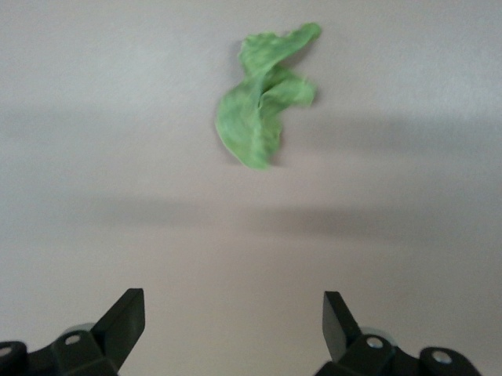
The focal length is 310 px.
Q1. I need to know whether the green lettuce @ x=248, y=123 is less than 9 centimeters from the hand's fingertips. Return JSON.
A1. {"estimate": false}

